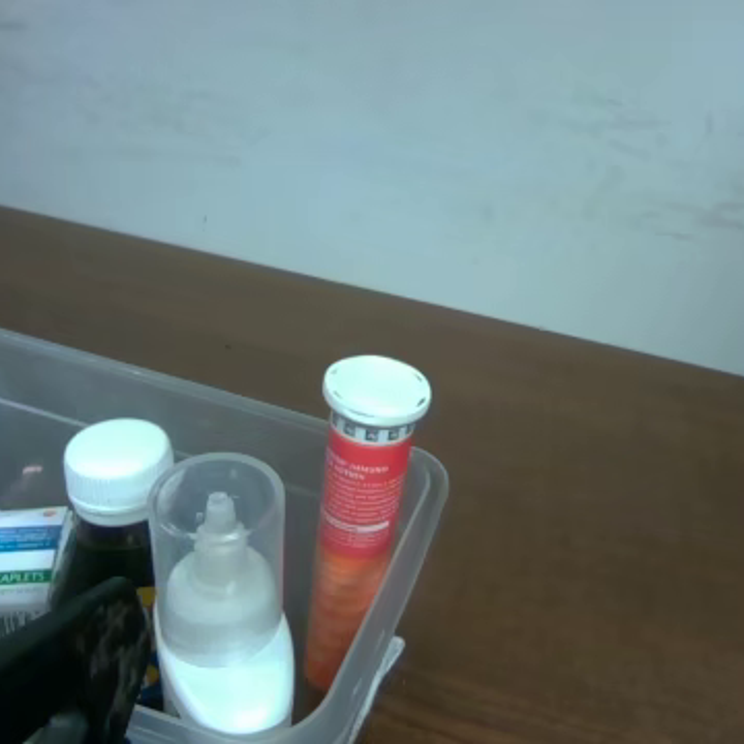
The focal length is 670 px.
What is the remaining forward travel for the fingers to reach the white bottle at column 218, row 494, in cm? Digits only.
6.3
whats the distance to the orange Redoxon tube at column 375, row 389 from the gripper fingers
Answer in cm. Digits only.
13.0
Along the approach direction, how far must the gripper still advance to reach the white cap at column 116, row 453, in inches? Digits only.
4.1
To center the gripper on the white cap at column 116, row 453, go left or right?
left
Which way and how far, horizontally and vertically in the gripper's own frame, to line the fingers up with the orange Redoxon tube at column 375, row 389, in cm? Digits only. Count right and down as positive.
(-3.1, 2.5)
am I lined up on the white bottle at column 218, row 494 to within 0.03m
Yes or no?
no
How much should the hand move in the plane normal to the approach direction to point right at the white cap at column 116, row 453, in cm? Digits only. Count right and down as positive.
(-10.9, 3.8)
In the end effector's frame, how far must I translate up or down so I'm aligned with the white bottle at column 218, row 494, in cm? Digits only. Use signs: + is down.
2.4
